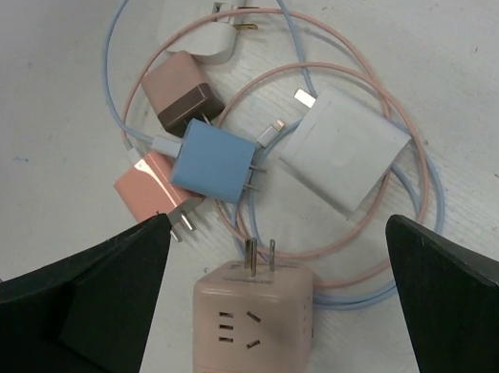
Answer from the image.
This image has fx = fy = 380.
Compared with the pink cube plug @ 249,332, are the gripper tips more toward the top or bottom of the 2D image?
Top.
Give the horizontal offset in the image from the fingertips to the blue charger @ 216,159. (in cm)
Left 3.7 cm.
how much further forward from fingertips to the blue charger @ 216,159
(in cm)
7.1 cm.
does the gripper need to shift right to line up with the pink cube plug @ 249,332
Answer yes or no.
No.
